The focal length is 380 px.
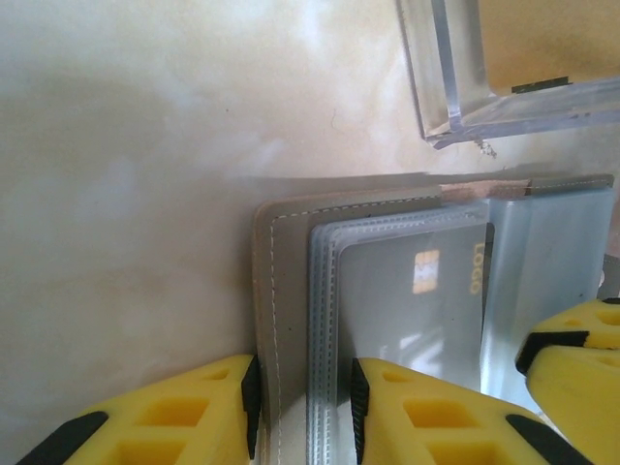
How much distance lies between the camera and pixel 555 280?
0.444 feet

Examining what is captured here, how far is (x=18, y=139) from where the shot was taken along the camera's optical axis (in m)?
0.061

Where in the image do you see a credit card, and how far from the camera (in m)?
(407,310), 0.100 m

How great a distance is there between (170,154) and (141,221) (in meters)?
0.014

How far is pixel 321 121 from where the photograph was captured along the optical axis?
89mm

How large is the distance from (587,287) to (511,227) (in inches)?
2.33

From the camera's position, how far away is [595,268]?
5.80 inches

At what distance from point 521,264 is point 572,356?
0.033 metres

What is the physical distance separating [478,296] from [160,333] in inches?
3.52

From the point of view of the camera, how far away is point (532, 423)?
6.1cm

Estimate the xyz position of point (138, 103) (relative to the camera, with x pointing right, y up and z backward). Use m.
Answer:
(-0.030, 0.024, -0.069)

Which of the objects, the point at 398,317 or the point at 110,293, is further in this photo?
the point at 398,317

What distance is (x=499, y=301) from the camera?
0.121 m

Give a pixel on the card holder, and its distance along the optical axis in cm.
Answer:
[282, 292], 8.5 cm

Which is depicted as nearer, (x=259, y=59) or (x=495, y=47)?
(x=259, y=59)

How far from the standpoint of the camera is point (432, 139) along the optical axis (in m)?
0.108

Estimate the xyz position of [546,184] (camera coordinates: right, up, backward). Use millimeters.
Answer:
(90, 19, -140)

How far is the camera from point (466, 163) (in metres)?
0.119
